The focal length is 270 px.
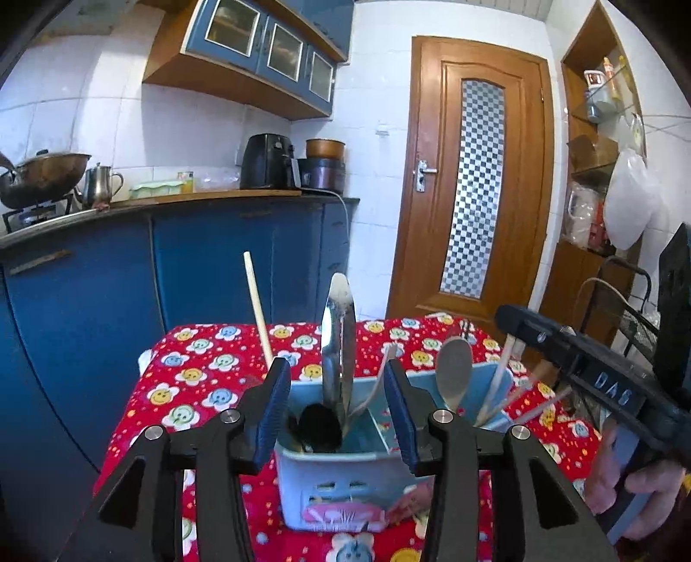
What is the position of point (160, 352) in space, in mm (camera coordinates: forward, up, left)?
(324, -82, 265)

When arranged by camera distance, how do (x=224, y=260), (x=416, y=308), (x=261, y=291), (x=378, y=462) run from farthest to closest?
(x=416, y=308)
(x=261, y=291)
(x=224, y=260)
(x=378, y=462)

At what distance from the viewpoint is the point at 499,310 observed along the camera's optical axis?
0.500 feet

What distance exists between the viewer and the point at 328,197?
120.9cm

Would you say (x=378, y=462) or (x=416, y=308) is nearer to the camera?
(x=378, y=462)

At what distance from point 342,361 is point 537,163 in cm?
158.7

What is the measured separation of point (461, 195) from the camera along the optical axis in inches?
50.19

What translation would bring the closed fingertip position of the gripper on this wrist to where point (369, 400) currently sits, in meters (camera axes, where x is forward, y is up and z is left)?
(0.040, -0.035, -0.021)

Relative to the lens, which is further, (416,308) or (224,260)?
(416,308)

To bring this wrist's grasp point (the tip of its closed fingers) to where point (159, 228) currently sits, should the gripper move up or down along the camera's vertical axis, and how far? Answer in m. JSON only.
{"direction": "up", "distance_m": 0.191}

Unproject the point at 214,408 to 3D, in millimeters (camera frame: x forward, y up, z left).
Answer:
(250, -122, 136)

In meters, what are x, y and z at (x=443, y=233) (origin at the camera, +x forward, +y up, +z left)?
(1.376, 0.347, -0.576)

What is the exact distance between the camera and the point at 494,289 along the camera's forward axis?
4.462 ft

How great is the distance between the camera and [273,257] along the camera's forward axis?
0.965m

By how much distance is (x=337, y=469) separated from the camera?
0.114 metres

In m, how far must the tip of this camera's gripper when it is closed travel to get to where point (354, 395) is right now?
0.052

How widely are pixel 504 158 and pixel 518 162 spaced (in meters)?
0.082

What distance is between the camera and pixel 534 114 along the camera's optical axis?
92.1 cm

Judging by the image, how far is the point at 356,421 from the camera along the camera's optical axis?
173 millimetres

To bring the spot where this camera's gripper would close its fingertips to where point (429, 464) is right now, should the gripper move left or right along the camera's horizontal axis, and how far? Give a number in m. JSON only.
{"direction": "right", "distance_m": 0.026}

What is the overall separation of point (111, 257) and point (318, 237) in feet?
3.120

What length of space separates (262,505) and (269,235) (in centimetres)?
85.3

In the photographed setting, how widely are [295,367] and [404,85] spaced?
1.632 m

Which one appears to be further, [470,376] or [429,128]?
[429,128]

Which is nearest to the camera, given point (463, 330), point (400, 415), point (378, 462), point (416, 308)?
point (400, 415)

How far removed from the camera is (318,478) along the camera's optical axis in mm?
116

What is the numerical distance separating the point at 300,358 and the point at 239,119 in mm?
1376
